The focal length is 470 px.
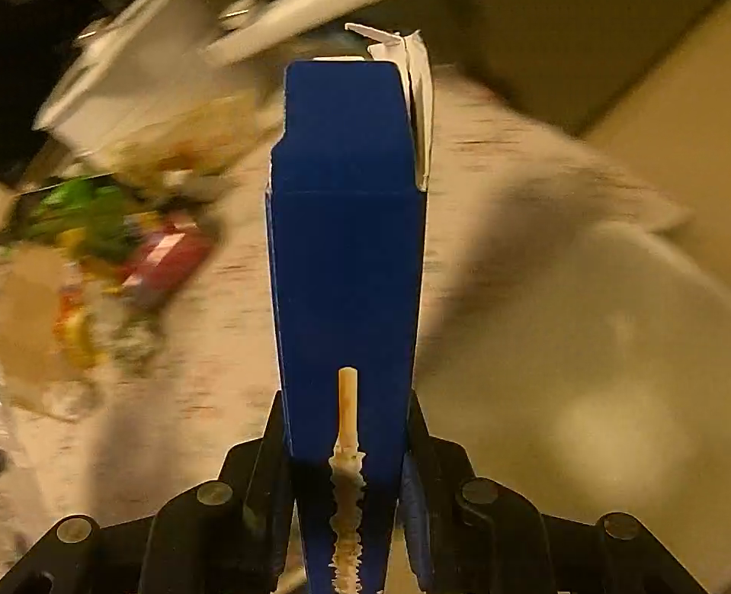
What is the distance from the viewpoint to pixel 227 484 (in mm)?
79

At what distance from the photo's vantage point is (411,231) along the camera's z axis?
0.226 ft

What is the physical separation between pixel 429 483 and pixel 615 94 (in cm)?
73.6

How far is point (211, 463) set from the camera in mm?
292

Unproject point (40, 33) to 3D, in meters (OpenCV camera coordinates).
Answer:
(-0.438, -0.356, 0.448)

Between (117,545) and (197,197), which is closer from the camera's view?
(117,545)

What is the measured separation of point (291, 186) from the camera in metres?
0.065

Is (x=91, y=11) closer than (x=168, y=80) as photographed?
No

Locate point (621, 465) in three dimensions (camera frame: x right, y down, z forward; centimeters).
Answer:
(16.1, 10.6, 25.0)

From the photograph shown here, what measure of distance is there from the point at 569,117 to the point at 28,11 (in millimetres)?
759

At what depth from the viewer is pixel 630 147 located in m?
0.563

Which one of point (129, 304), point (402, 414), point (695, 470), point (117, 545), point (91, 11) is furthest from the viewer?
point (91, 11)

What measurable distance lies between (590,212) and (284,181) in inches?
10.23

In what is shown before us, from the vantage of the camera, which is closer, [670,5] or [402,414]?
[402,414]

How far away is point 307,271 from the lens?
0.234 feet

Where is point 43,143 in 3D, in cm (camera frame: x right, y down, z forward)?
(-48.1, -22.7, 55.7)

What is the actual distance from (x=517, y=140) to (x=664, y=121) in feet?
1.494

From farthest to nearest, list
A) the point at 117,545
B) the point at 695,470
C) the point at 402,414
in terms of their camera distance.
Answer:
the point at 695,470 → the point at 402,414 → the point at 117,545

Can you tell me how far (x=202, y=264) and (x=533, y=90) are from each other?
0.434 meters

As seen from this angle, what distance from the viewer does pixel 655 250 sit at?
0.830 feet

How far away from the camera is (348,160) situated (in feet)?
0.220

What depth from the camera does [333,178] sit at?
66 mm

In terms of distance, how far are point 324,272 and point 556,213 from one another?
22.9 centimetres
